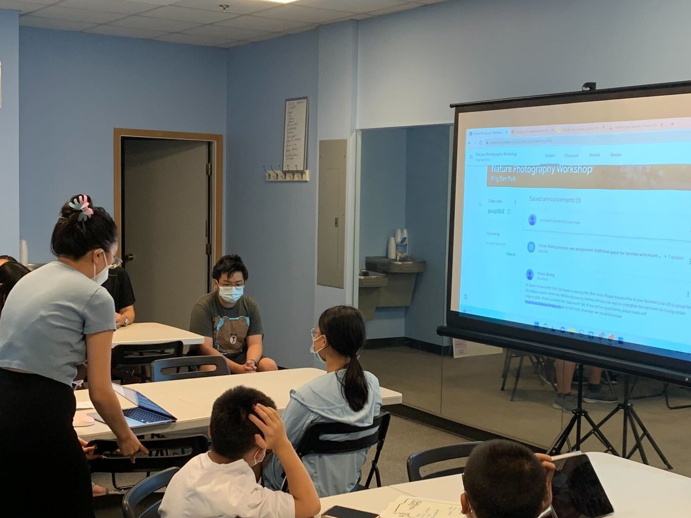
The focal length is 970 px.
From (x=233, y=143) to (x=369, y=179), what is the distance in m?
2.01

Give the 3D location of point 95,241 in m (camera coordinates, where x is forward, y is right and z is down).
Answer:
(2.79, -0.72, -0.05)

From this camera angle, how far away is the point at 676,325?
13.9 feet

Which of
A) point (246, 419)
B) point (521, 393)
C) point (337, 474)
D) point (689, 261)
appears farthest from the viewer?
point (521, 393)

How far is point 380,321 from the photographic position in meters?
7.36

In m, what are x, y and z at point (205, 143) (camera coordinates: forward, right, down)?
(9.09, -1.30, -1.08)

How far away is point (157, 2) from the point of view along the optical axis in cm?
688

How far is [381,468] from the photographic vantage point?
560 centimetres

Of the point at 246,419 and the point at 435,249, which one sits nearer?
the point at 246,419

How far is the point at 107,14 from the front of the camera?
24.3ft

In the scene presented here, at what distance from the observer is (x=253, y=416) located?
2578 millimetres

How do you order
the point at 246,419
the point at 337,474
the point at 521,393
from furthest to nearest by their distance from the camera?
1. the point at 521,393
2. the point at 337,474
3. the point at 246,419

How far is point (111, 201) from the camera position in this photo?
851cm

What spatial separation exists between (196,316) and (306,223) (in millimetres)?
2496

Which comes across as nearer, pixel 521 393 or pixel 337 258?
pixel 521 393

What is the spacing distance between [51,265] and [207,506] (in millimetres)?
839

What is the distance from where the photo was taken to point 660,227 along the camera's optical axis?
4.32m

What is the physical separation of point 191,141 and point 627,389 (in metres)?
5.43

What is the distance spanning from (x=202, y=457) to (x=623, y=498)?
1.24 m

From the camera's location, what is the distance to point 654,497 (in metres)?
2.85

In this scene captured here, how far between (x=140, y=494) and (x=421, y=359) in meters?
4.32

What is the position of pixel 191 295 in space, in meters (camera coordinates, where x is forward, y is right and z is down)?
(9.08, -1.44, 0.35)

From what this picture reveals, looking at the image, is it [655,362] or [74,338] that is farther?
[655,362]
